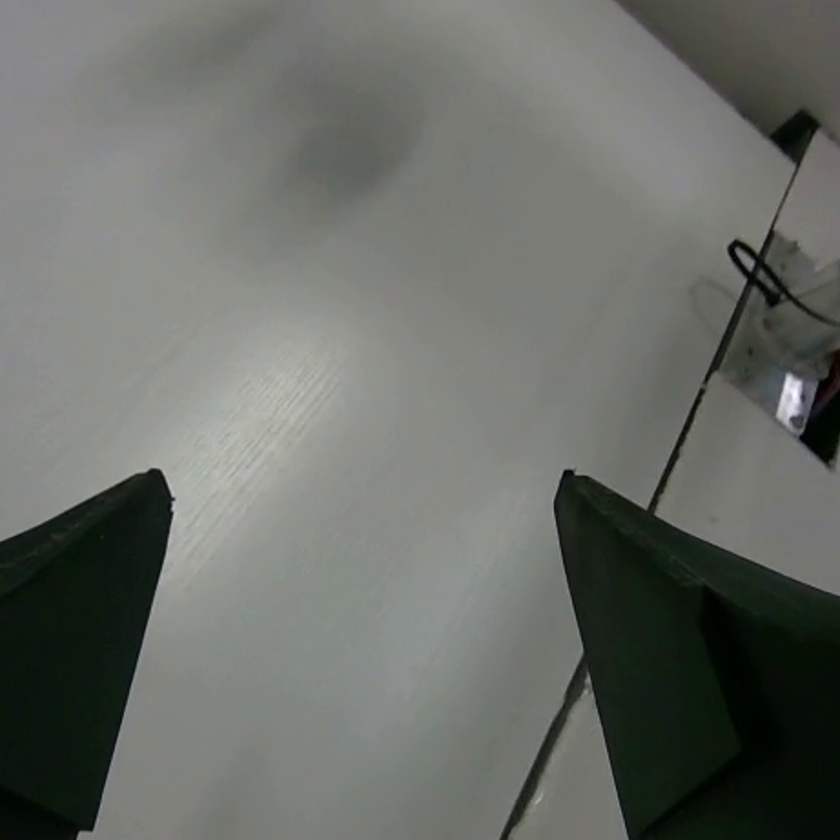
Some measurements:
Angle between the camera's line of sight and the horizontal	58 degrees
